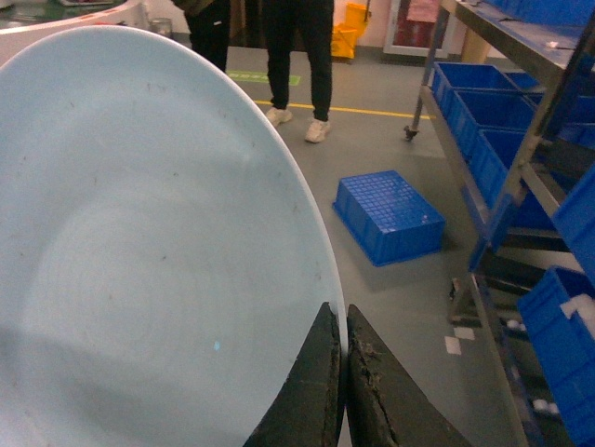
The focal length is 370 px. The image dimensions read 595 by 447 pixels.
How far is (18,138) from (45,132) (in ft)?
0.04

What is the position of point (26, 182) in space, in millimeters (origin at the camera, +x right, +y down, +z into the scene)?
(-105, -19, 141)

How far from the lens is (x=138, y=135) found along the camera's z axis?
12.6 centimetres

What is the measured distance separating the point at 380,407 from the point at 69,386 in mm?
127

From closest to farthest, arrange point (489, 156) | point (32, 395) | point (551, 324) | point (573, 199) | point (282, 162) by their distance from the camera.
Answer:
point (282, 162), point (32, 395), point (573, 199), point (551, 324), point (489, 156)

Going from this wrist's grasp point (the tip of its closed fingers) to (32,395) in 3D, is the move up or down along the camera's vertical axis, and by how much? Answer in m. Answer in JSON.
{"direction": "down", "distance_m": 0.039}

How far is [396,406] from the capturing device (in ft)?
0.21

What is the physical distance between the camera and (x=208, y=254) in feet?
0.39

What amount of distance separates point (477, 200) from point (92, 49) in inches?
55.20

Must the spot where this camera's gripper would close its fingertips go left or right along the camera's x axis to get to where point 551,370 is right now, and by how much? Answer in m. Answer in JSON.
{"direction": "right", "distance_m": 0.617}

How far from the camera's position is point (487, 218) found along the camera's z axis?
1.24m

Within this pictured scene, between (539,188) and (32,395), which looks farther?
(539,188)

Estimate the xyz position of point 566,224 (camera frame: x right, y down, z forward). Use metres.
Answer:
(0.488, -0.011, 0.682)

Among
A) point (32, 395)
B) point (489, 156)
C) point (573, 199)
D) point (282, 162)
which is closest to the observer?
point (282, 162)

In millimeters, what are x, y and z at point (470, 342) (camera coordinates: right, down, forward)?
(603, 399, 1326)

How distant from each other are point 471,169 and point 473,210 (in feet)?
0.84

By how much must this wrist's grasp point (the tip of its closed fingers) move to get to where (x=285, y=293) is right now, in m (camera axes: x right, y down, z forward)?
(-0.014, -0.006, 0.001)

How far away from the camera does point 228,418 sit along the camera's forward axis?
11.4 cm

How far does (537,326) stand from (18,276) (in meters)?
1.17

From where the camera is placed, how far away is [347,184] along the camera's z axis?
1785mm

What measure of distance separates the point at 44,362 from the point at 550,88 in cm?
112.5

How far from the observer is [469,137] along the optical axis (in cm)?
153.7

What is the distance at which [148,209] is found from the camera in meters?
0.13

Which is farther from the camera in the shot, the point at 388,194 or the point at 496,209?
the point at 388,194

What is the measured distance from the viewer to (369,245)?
5.310 ft

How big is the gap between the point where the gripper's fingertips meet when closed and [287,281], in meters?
0.02

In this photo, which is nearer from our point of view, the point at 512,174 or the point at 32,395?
the point at 32,395
